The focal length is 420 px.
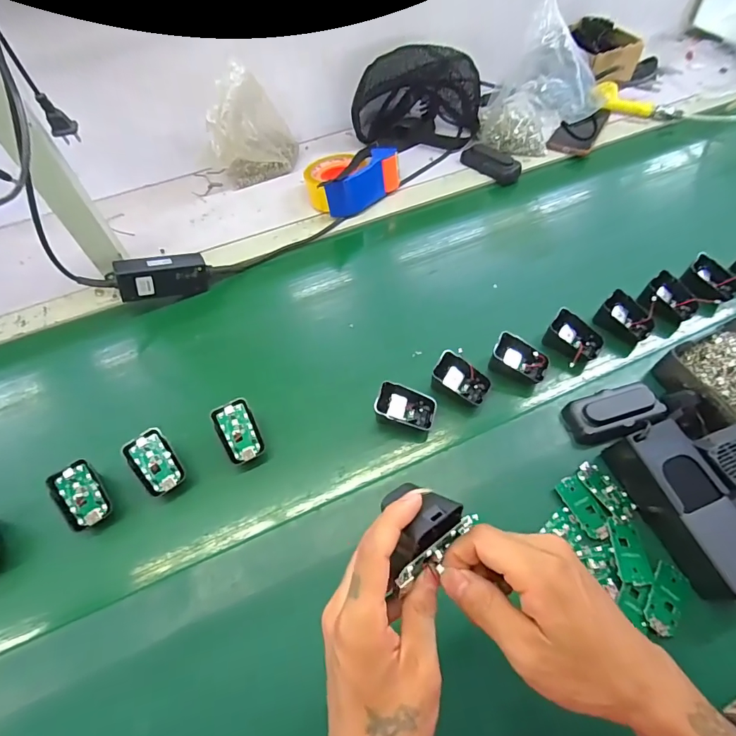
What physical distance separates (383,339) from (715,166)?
79.7cm

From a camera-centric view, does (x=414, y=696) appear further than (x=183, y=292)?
No

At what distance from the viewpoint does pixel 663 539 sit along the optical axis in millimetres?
428

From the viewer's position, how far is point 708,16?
102.0 cm

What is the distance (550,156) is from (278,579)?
832 mm

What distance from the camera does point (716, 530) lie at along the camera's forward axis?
0.384 metres

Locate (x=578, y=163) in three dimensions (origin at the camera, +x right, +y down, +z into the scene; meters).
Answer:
(0.399, -0.388, 0.804)

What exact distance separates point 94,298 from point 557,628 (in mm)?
699

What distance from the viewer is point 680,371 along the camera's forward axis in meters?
0.488

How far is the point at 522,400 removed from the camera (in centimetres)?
52.8

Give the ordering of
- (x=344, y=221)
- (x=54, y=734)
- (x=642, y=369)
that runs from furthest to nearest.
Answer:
(x=344, y=221) → (x=642, y=369) → (x=54, y=734)

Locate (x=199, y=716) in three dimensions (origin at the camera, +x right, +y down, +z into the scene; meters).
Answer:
(-0.157, 0.324, 0.394)

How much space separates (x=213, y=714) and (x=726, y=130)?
1.260m

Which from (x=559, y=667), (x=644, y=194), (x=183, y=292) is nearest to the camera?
(x=559, y=667)

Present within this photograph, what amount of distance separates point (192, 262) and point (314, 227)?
0.671 feet

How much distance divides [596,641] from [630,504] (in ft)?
0.891

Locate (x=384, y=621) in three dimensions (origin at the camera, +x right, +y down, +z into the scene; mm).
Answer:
(9, 136, 227)

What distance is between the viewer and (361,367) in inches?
29.54

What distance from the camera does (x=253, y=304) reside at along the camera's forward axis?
71.0 centimetres

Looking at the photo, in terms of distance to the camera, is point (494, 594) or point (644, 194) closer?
point (494, 594)

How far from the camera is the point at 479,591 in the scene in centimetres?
24.6

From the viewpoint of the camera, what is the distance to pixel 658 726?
21.6 cm

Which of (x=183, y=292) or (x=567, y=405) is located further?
(x=183, y=292)
